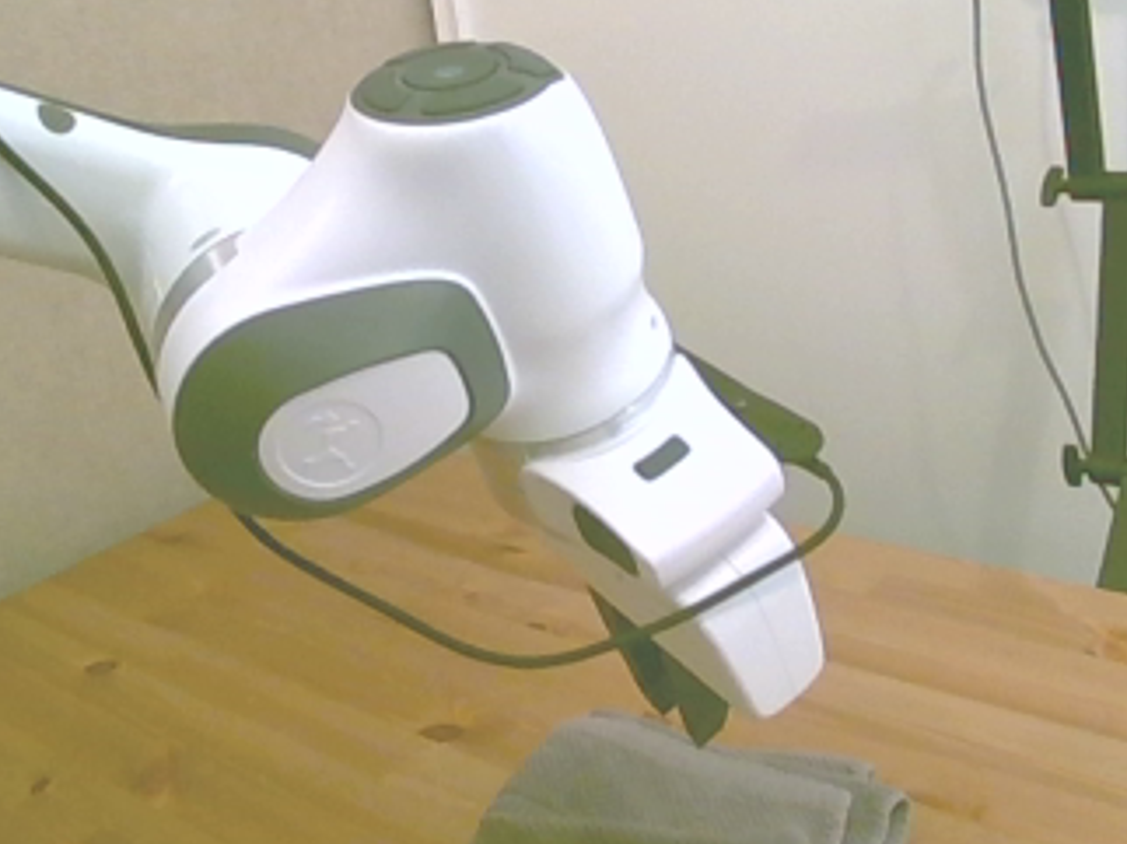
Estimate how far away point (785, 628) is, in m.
0.497
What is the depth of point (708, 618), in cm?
48.1
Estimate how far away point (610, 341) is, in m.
0.484
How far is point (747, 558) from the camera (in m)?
0.489
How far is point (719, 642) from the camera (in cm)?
48.5
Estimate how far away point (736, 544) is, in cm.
49.1
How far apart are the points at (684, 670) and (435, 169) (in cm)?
26.8
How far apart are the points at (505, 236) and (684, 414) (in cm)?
10.6
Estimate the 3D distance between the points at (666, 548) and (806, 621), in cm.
7.1
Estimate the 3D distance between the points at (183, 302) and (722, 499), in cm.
19.4
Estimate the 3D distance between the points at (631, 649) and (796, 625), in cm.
14.4
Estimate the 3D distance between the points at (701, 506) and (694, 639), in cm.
7.1
